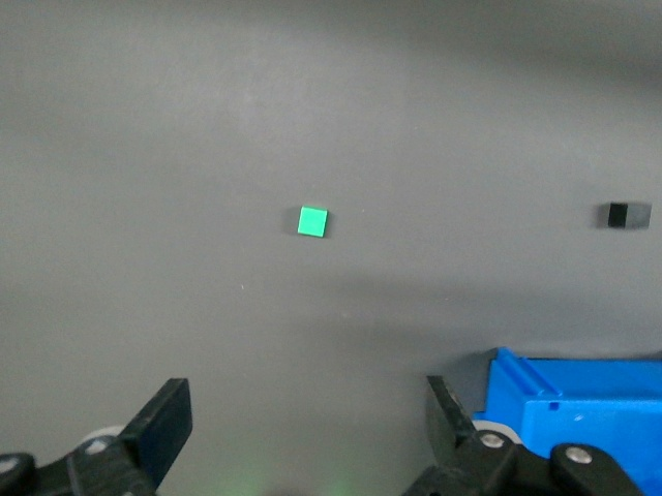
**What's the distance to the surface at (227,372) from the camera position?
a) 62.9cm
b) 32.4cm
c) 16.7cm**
a

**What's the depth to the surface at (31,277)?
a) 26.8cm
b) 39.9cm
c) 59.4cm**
c

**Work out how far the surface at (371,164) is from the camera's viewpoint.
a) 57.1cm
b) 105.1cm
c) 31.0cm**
a

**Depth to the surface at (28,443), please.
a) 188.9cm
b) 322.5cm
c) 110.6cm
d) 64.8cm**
d

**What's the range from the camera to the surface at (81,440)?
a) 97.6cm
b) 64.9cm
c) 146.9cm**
b

